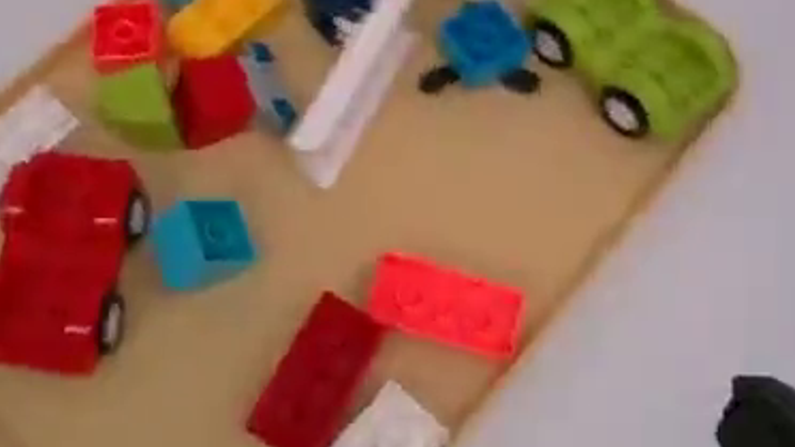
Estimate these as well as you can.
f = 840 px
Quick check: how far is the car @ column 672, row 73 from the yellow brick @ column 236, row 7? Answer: 21.3 cm
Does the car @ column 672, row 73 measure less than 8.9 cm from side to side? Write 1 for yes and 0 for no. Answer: 1
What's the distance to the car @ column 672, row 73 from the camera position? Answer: 39.6 cm
